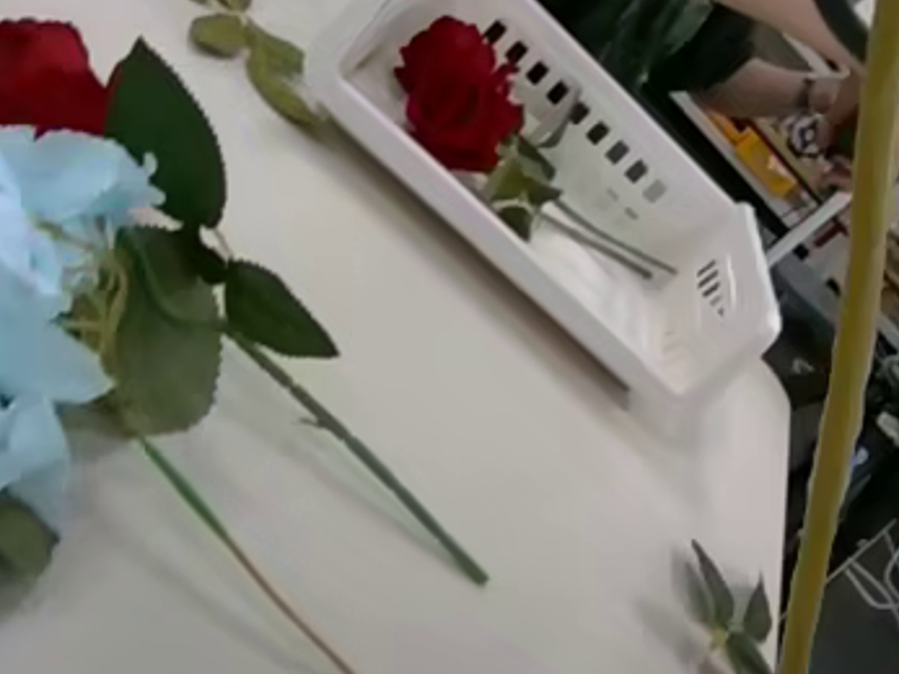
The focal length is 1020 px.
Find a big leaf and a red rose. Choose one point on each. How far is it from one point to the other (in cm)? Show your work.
Big leaf: at (146, 102), depth ≈ 37.9 cm
Red rose: at (457, 92), depth ≈ 72.4 cm
Offset in the image plane ≈ 10.0 cm
Depth offset = 72.4 - 37.9 = 34.5 cm
Distance = √(offset in the image plane² + depth offset²) = √(10.0² + 34.5²) = 35.9 cm
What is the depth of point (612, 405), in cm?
72.4
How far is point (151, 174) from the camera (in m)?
0.381
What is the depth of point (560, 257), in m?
0.817
